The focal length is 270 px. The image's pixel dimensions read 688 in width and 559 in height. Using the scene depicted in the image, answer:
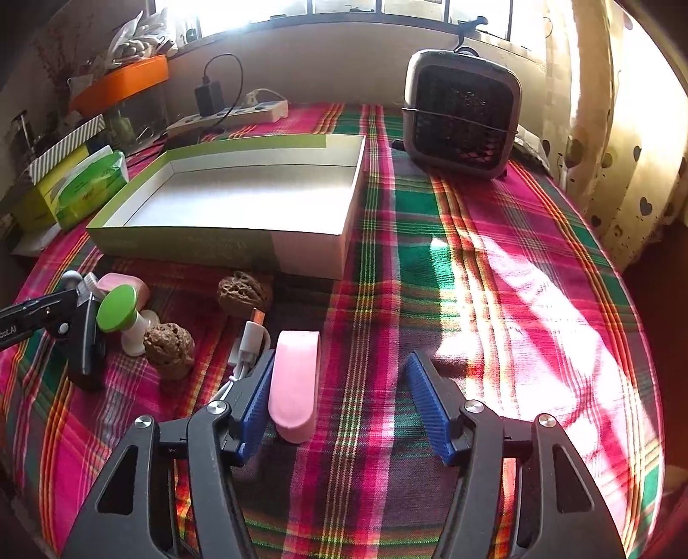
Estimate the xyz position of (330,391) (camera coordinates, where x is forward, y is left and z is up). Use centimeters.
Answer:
(11.8, 0.5, -4.8)

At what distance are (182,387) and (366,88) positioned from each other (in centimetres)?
59.4

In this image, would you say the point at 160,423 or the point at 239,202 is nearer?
the point at 160,423

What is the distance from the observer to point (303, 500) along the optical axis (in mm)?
84

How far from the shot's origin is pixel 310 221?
0.192m

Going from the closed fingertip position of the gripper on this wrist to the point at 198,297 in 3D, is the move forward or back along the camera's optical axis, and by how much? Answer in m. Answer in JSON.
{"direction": "forward", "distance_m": 0.022}

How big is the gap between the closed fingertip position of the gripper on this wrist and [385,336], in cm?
2.5

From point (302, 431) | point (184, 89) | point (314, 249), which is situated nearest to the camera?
point (302, 431)

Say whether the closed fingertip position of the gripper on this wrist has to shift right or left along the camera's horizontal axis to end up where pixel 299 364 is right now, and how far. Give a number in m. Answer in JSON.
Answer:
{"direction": "left", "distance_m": 0.018}

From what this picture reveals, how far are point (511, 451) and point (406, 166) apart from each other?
0.264 metres

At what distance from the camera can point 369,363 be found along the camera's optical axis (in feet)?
0.414

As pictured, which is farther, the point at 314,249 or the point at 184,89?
the point at 184,89

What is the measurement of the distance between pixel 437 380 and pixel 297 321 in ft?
0.261

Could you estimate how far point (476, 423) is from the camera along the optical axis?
0.218 ft

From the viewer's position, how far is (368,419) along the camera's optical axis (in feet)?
0.357

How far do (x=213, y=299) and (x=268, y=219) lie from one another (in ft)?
0.258

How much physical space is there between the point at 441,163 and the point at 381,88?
352 millimetres

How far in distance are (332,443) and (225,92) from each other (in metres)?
0.693

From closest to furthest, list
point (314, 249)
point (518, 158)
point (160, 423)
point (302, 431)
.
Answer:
point (160, 423)
point (302, 431)
point (314, 249)
point (518, 158)

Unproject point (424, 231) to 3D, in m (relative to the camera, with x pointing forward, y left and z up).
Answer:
(0.186, -0.061, 0.042)

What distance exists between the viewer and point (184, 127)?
1.247ft

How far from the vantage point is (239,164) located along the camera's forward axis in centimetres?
25.2

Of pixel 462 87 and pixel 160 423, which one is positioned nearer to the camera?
pixel 160 423

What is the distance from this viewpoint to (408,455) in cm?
9.6

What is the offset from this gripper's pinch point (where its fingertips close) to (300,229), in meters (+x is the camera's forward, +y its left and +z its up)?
(0.002, 0.022, 0.066)

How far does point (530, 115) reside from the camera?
0.390m

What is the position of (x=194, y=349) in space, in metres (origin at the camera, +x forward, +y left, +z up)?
(0.129, 0.083, -0.034)
